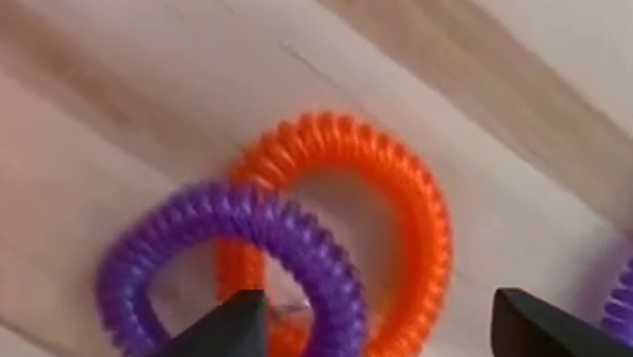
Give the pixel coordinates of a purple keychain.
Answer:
[229,292]

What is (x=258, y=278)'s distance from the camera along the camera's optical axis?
4.96 inches

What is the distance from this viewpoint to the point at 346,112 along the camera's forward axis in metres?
0.125

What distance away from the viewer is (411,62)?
12.4 cm

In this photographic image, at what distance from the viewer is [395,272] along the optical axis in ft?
0.439

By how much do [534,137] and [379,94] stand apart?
0.033 meters

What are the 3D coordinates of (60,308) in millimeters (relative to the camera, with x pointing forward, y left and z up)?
(132, 52, -27)

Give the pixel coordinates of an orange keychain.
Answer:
[366, 250]

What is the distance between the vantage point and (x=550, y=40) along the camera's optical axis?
12.4 cm

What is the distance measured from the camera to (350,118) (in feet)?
0.408

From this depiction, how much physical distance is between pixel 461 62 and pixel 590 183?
38 millimetres

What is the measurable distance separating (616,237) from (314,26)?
3.03 inches

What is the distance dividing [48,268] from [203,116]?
0.045m

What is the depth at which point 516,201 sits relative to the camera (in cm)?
13.2

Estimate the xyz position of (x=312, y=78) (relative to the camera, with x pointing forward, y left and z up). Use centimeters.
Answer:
(12.4, 0.1, 1.9)

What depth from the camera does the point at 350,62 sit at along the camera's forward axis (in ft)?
0.404
